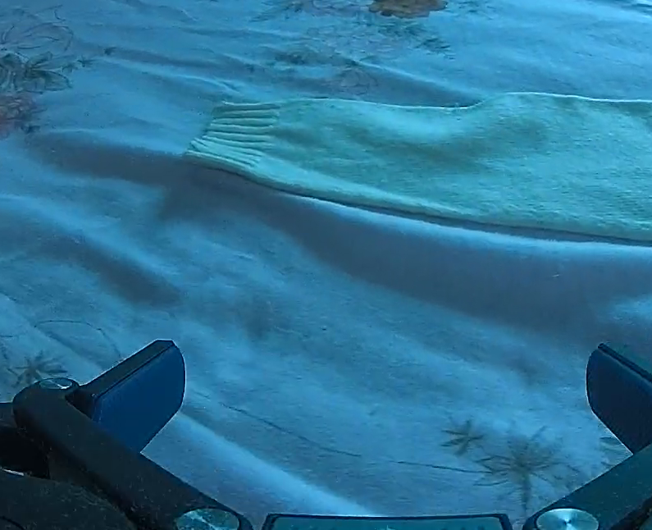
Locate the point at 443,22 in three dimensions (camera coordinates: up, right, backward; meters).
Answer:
(0.178, 0.085, -0.422)

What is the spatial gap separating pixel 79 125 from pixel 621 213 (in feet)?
1.048

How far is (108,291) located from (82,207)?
6.6 cm

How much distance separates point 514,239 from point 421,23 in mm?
232

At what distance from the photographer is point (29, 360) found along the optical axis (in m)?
0.243

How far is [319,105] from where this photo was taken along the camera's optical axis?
1.154ft

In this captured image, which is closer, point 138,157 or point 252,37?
point 138,157

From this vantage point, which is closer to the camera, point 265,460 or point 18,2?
point 265,460

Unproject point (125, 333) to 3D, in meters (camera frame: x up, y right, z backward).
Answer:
(-0.030, -0.085, -0.252)

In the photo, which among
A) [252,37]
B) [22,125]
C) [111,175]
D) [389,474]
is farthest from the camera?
[252,37]

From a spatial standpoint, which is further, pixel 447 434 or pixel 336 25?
pixel 336 25

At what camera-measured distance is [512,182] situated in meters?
0.294

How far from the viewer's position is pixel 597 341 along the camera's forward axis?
0.747 ft

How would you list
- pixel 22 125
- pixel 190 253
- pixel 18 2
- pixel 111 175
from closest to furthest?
pixel 190 253, pixel 111 175, pixel 22 125, pixel 18 2

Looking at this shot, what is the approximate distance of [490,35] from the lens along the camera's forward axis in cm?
40.3

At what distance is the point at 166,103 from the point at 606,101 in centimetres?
27.4

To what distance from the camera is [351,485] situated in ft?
0.656

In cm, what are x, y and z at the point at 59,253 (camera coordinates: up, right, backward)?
(0.3, -13.4, -28.8)

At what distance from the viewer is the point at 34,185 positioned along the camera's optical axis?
32.6 centimetres

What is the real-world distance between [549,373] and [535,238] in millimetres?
69

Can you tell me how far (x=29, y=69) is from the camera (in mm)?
412

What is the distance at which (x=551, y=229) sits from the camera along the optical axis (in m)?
0.269
